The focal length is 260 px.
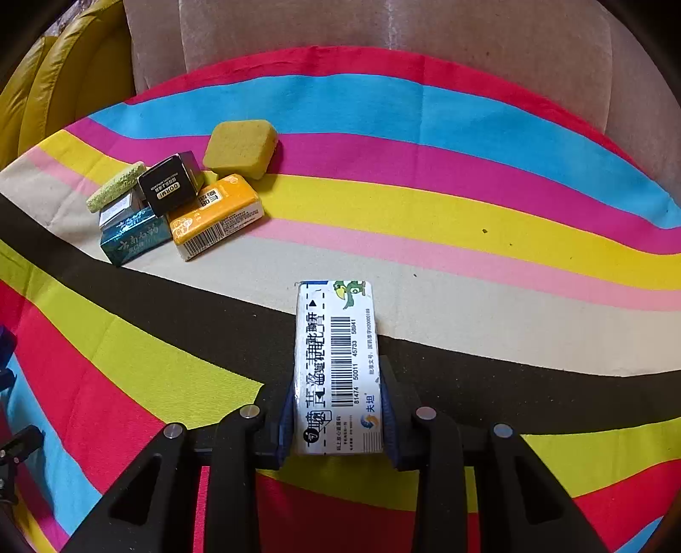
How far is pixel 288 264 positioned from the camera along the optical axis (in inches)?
6.48

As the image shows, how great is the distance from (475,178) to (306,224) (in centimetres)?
14.6

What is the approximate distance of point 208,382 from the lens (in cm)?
11.3

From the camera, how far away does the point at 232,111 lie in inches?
8.55

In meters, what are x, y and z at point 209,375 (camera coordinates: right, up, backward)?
(-0.063, -0.042, -0.116)

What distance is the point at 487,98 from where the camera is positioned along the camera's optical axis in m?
0.160

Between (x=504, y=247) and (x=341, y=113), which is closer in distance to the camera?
(x=504, y=247)

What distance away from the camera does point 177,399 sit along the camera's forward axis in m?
0.106

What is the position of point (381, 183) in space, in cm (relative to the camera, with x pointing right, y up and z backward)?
(3.8, 9.0, -20.2)

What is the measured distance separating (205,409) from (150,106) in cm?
39.5

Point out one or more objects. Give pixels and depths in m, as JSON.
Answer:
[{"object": "striped multicoloured cloth", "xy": [426, 204], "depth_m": 0.185}, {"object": "mustard square sponge", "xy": [241, 147], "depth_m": 0.189}]

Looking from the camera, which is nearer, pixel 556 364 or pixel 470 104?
pixel 556 364

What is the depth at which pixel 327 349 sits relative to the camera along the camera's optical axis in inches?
4.07

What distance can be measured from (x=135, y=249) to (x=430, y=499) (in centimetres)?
25.3

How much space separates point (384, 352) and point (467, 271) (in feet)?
0.271

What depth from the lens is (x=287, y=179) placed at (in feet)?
0.702

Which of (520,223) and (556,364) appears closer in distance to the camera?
(556,364)

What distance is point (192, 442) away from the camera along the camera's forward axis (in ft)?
0.211
